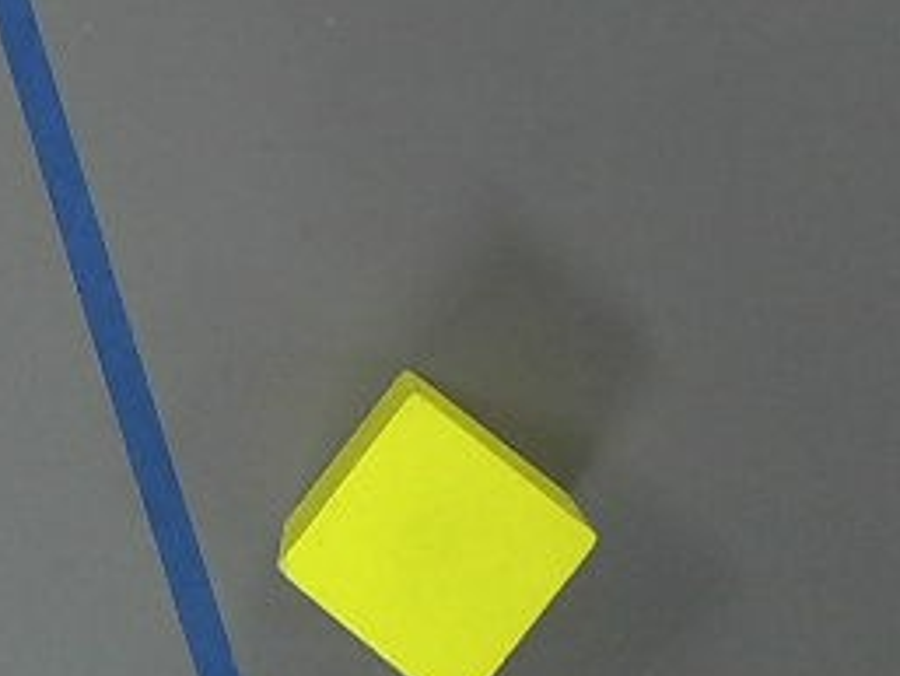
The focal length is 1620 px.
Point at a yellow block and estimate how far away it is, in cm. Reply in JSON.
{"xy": [428, 541], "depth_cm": 35.4}
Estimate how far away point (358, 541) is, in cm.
35.5
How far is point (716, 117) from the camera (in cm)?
39.9
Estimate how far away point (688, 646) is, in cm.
39.7
